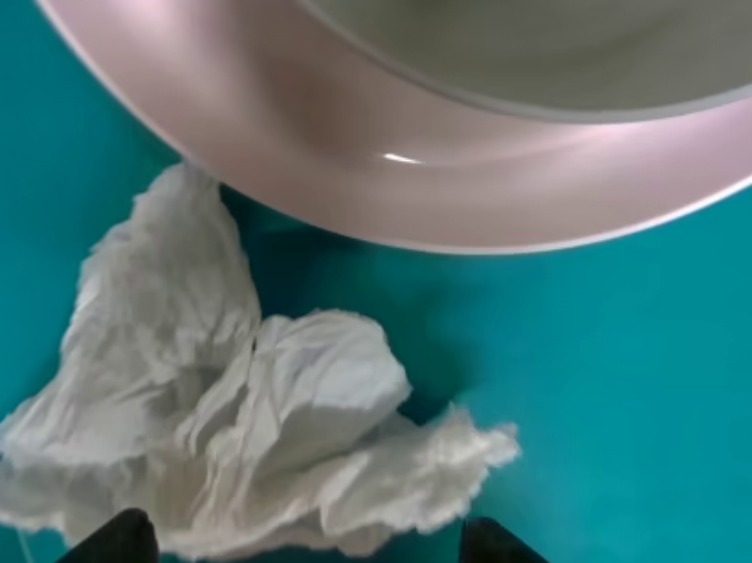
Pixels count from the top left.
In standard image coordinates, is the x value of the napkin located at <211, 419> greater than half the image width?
no
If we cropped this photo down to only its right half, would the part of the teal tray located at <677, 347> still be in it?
yes
